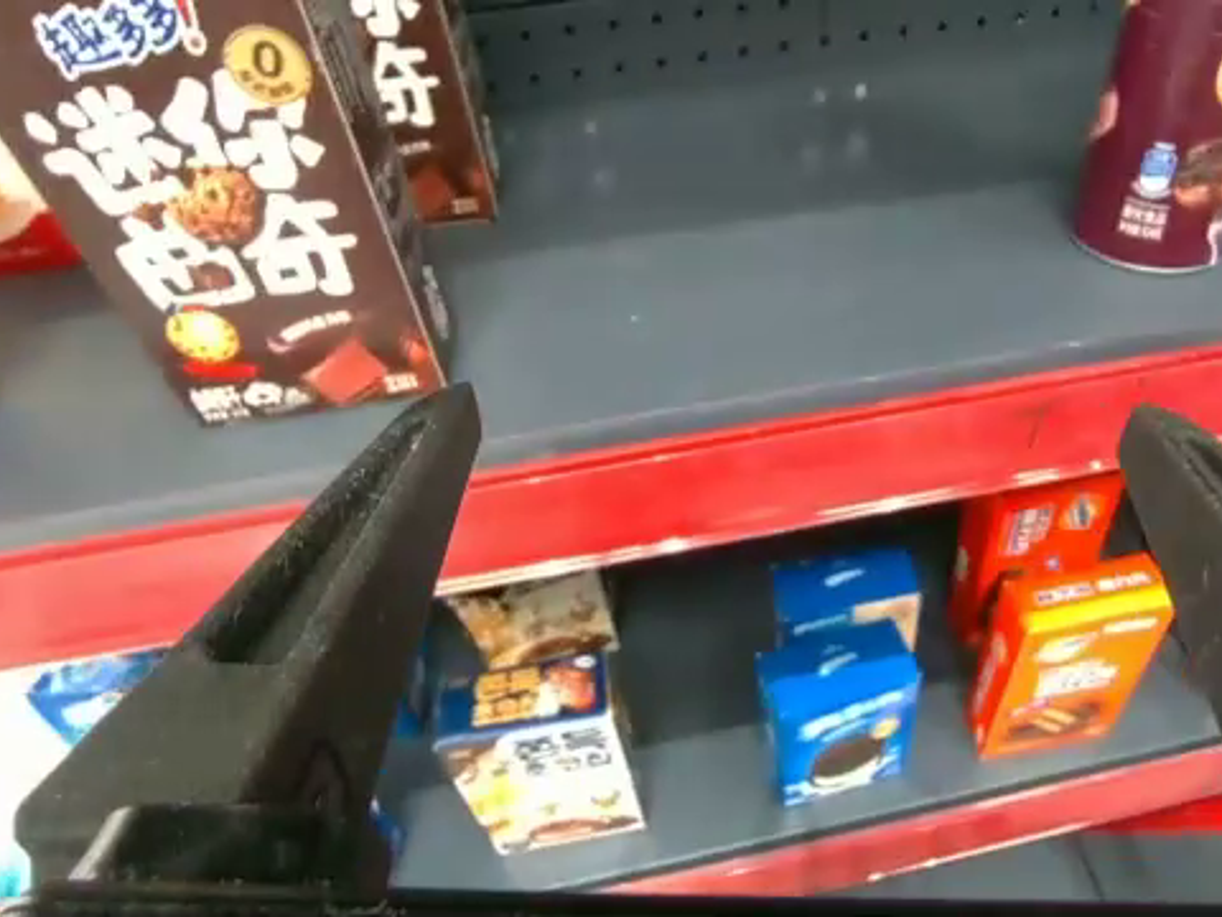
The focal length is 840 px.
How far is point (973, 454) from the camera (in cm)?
30.6
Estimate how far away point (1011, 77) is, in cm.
48.7
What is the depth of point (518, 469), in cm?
27.8
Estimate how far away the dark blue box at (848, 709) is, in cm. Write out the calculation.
True size ≈ 9.8 cm
Edge pixels: (769, 724), (914, 697)
Size in pixels = √((914 - 769)² + (724 - 697)²) = 147 px
Distance from the camera = focal length · true size / size in pixels = 840 · 9.8 / 147 = 56.0 cm
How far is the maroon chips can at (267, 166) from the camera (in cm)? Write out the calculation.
True size ≈ 9.5 cm
Edge pixels: (66, 228), (387, 130)
Size in pixels = √((387 - 66)² + (228 - 130)²) = 336 px
Distance from the camera = focal length · true size / size in pixels = 840 · 9.5 / 336 = 23.8 cm
